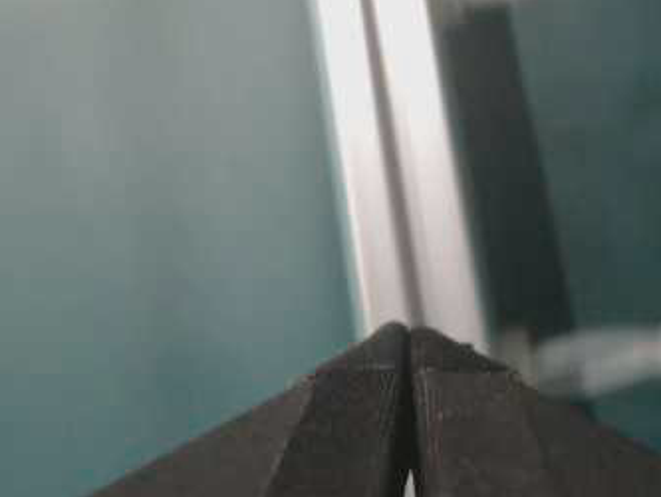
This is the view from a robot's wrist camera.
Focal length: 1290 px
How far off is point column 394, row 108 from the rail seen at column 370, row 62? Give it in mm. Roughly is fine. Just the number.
14
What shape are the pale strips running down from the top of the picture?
Long, straight and narrow
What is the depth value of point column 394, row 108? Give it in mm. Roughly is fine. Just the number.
336
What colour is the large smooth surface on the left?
Muted bluish-green
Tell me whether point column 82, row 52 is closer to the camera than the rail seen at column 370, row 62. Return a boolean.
False
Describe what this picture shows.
A blurry close view shows two dark gripper fingers meeting at the bottom, in front of pale, shiny strips and a bluish-green surface.
